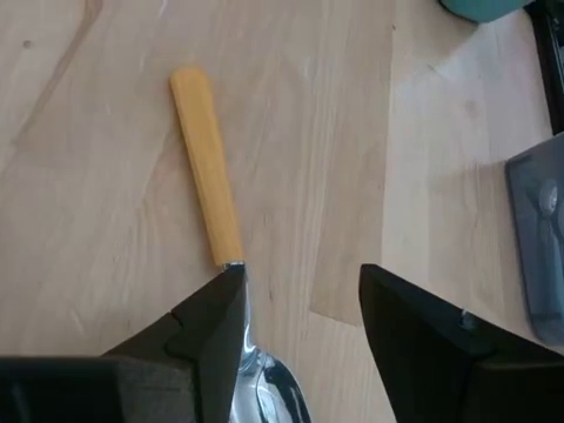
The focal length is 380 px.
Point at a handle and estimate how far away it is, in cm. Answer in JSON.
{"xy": [190, 87], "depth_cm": 17.6}
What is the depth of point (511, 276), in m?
0.312
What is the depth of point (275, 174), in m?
0.199
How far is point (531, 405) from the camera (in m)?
0.047
